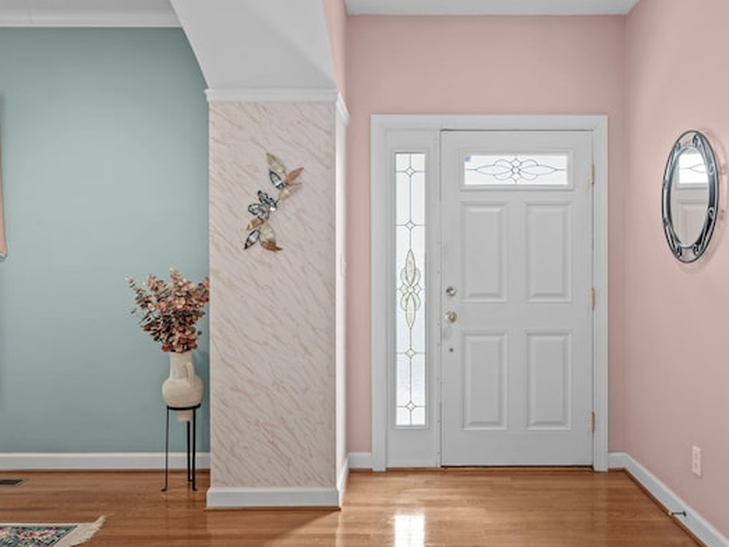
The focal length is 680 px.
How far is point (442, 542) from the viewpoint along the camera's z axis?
10.1 ft

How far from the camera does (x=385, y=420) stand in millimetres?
4159

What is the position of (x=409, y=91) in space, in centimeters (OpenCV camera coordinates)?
(27, -111, 415)

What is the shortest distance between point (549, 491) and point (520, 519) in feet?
1.52

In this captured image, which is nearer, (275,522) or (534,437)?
(275,522)

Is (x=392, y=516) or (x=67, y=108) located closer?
(x=392, y=516)

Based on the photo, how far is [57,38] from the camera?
13.9 feet

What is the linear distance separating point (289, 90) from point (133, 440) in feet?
7.76

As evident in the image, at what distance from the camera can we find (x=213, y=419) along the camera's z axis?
3.59 meters

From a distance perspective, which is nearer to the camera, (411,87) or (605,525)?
(605,525)

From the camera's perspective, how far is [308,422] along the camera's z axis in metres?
3.57

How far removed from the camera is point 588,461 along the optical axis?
4143 millimetres

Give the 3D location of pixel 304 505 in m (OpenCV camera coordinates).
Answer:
(-0.31, 1.21, 3.56)

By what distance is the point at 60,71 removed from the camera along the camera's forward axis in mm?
4264

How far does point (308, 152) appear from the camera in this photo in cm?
353

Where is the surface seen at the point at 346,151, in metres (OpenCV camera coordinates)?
(-0.11, -0.74, 4.12)

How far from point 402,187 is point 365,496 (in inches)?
71.5

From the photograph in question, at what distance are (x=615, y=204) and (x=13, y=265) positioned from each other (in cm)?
372

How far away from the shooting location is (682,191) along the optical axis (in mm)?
3202

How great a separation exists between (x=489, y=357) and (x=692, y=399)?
1.28 m

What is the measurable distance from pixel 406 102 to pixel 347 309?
4.30 ft
